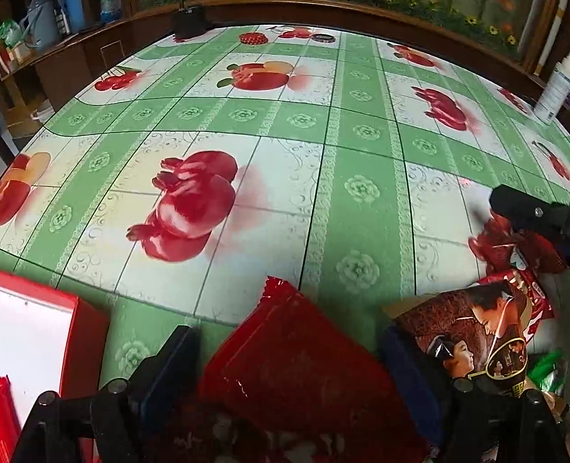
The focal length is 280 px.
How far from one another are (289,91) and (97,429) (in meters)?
0.28

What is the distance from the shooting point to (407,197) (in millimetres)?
169

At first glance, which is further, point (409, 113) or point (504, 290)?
point (409, 113)

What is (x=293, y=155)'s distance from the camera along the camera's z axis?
7.35 inches

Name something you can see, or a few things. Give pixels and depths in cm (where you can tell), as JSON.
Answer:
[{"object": "flat translucent red snack packet", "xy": [304, 364], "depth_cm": 9.6}, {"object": "white spray bottle", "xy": [558, 89]}, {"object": "dark wooden rail", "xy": [304, 11]}, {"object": "wide bench", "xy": [326, 175], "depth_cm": 17.7}]

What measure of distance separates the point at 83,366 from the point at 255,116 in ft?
0.69

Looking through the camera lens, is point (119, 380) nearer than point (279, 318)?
Yes

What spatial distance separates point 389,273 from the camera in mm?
137

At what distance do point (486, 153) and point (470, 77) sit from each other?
0.907 ft

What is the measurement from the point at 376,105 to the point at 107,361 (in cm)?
28.7

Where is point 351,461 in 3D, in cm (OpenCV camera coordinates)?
(2.4, 8.3, 7.3)

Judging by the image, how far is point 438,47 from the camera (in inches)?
32.17

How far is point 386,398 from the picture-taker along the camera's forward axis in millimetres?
87

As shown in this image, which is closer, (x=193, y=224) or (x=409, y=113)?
(x=193, y=224)

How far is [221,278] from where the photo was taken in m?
0.13

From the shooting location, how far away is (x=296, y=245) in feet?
0.48

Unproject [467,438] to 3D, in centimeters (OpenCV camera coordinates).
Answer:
(4.6, 5.0, 4.3)

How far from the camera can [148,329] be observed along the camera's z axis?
11.7cm
